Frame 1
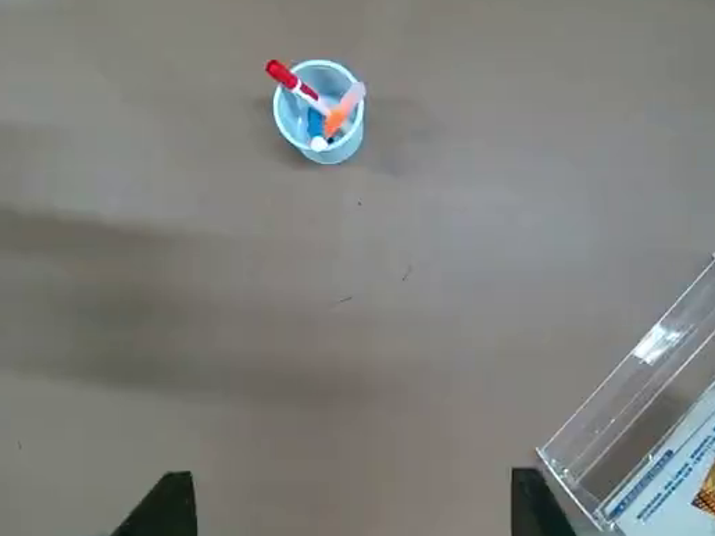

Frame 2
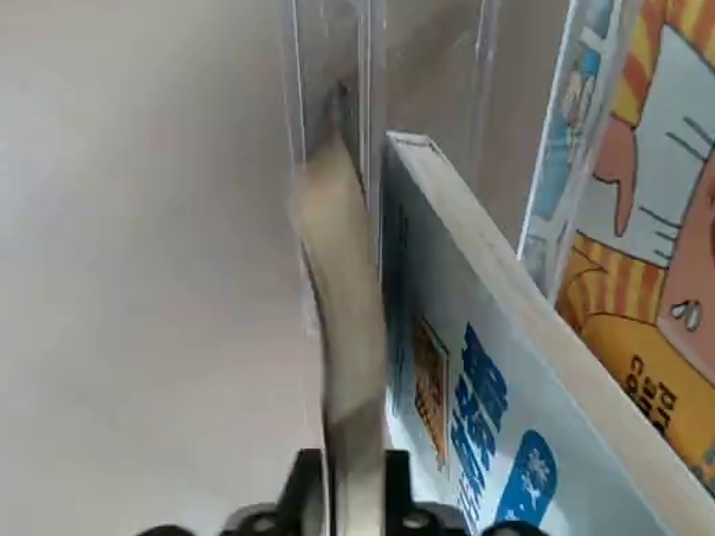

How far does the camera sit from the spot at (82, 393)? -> 494 mm.
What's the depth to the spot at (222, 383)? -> 472 mm.
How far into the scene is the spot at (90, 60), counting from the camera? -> 313 mm.
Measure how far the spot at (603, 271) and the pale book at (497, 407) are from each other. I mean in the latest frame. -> 50 mm.
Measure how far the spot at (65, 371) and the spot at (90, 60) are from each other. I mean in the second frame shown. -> 283 mm.
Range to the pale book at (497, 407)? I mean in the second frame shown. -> 151 mm.
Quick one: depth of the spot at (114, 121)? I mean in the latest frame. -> 334 mm.
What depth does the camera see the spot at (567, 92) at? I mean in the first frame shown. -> 611 mm.
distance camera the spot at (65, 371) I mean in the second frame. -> 477 mm.
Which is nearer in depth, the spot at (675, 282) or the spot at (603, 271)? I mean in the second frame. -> The spot at (675, 282).
